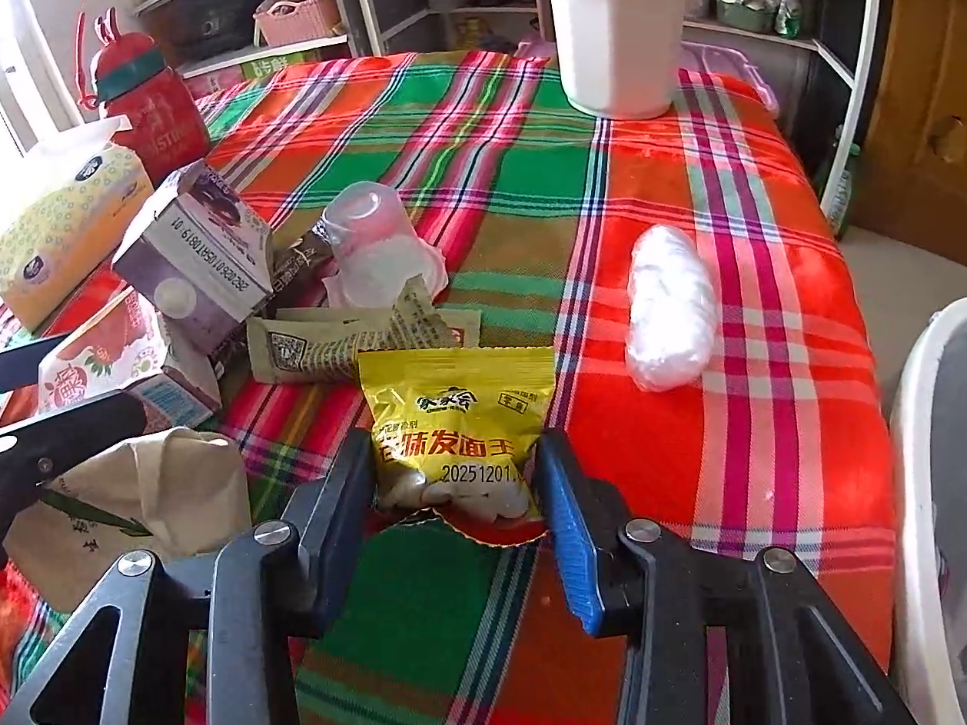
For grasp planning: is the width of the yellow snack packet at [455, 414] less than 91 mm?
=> Yes.
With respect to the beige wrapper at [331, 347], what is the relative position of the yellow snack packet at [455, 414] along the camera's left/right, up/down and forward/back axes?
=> 41 mm right; 14 mm down; 45 mm back.
